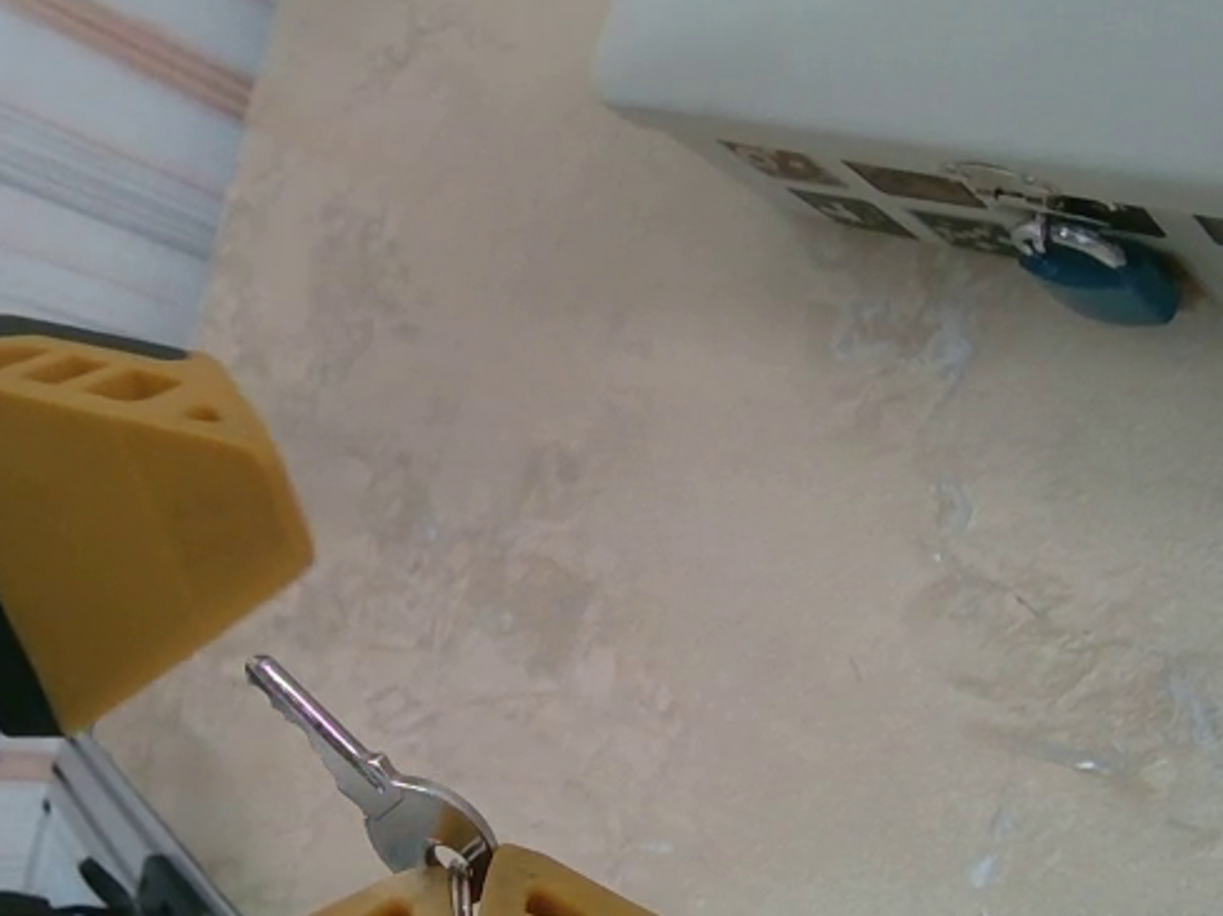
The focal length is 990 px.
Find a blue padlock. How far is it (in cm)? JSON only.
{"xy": [1104, 279], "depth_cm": 19.9}
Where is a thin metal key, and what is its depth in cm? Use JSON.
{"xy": [413, 817], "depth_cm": 9.8}
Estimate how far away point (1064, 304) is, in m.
0.24
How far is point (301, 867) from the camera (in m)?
0.46
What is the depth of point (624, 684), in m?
0.32
